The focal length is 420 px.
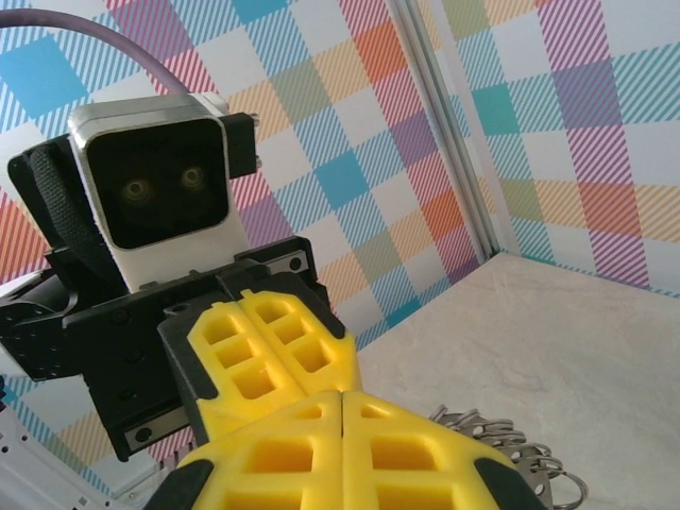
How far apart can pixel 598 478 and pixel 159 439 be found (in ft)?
1.518

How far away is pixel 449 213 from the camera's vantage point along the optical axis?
90.6cm

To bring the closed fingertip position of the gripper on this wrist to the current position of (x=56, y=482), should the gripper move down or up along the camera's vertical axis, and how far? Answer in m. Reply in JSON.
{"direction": "down", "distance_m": 0.188}

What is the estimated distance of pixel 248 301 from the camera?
14.1 centimetres

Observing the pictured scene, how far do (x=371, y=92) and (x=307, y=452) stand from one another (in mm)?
793

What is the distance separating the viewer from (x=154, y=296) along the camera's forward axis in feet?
0.479

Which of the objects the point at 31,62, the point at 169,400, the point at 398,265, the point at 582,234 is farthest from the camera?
the point at 398,265

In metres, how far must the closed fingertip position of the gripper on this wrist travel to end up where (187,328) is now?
0.062

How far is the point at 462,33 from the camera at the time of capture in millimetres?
700

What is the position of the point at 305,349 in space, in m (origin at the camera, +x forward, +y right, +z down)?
(0.127, -0.009, 0.028)

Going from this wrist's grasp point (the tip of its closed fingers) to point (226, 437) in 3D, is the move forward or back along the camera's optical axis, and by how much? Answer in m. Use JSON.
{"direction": "back", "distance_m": 0.022}

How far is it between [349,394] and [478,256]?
0.933 metres

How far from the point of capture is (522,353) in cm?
62.4

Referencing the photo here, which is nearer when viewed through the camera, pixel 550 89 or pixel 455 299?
pixel 550 89

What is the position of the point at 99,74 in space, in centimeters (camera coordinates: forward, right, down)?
(62.0, -35.3, -27.2)

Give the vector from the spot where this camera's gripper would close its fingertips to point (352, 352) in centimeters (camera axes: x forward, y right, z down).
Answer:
(3.4, 0.4, -0.6)

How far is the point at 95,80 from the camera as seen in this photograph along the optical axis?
61.9 cm

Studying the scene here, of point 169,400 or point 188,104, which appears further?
point 169,400

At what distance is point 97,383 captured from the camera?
143 mm

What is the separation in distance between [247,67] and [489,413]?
0.649 meters

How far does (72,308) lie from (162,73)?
0.136 meters

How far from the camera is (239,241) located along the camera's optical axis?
165 mm

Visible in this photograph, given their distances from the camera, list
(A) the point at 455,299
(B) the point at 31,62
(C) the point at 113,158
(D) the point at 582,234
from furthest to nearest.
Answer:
(A) the point at 455,299 > (D) the point at 582,234 > (B) the point at 31,62 > (C) the point at 113,158

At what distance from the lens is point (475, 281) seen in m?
0.844

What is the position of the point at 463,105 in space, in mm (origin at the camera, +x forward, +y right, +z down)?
(791, 245, -287)

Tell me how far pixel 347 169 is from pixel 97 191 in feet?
2.278

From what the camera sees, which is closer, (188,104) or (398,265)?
(188,104)
